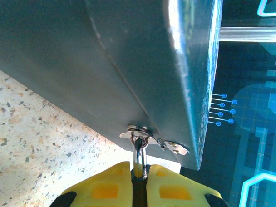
Distance between end-effector fingertips and the tin box near x=128, y=59?
65 mm.

Measured only along the gripper's pointing direction, how far away from the fingertips is the hasp near x=138, y=135?
11 mm.

What translation, sideways and vertical only, points the jaws at the padlock near x=139, y=158?
0 mm left / 14 mm up.

To have my jaws aim straight at the hasp near x=138, y=135, which way in my camera view: up or down?
Up.

what depth is the padlock near x=139, y=158 at
83 mm.

